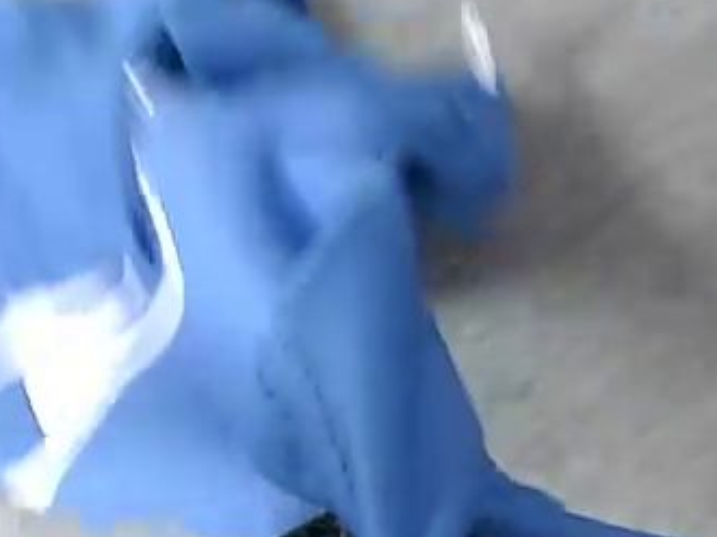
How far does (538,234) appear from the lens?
0.28 m

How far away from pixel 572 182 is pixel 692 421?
74mm

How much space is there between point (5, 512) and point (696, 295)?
0.22 m

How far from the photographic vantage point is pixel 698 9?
26.9 cm

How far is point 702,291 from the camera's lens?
10.43 inches

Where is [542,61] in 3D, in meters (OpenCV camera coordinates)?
(0.052, -0.058, 0.279)

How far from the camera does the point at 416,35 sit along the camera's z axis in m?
0.29

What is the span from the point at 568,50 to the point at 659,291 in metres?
0.07

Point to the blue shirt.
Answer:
(204, 228)

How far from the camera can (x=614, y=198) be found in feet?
0.89

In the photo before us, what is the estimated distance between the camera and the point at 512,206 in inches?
10.98

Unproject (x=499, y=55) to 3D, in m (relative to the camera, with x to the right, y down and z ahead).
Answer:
(0.040, -0.061, 0.282)

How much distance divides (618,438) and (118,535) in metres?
0.15

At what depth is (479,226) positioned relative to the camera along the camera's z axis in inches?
11.04

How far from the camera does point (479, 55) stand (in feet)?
0.93
